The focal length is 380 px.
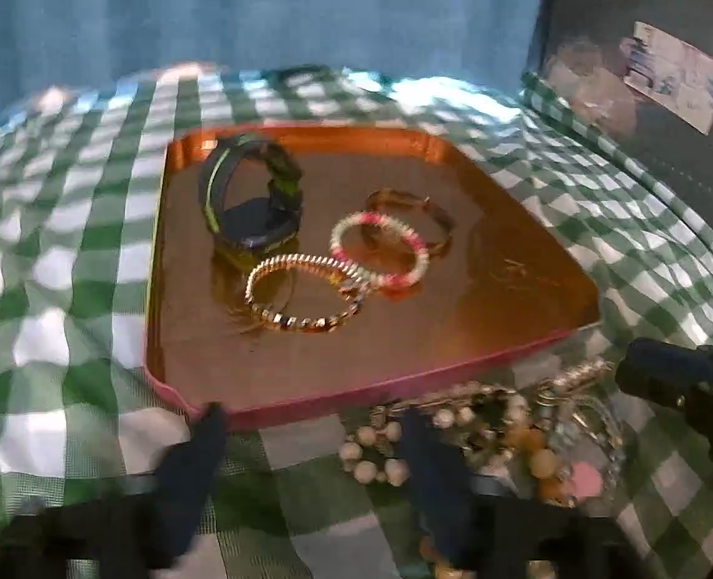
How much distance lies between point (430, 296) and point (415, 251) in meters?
0.027

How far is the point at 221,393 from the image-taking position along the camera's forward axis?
0.145 meters

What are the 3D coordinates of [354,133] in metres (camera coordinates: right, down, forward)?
(0.001, -0.142, 0.328)

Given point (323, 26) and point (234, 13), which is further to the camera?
point (323, 26)

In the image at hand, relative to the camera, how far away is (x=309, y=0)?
14.65 inches

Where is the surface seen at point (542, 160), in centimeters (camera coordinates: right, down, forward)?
(22.8, -15.6, 40.6)

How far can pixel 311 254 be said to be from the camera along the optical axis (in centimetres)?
21.3

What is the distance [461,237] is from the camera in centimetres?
25.3

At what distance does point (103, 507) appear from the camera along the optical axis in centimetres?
5.9

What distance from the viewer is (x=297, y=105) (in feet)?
1.278

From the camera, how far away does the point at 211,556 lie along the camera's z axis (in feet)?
0.318

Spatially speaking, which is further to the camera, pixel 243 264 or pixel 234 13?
pixel 234 13

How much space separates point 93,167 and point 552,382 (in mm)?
357

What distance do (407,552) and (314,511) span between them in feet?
0.122

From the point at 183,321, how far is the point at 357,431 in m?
0.094

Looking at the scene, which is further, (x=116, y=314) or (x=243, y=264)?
(x=243, y=264)

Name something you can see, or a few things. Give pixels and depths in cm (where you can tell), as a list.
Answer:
- pink-and-white beaded bracelet (380, 250)
- gold bangle (303, 294)
- copper tray (515, 287): 22.5 cm
- brown bangle (412, 216)
- dark watch (251, 199)

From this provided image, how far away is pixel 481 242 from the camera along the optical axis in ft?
0.829
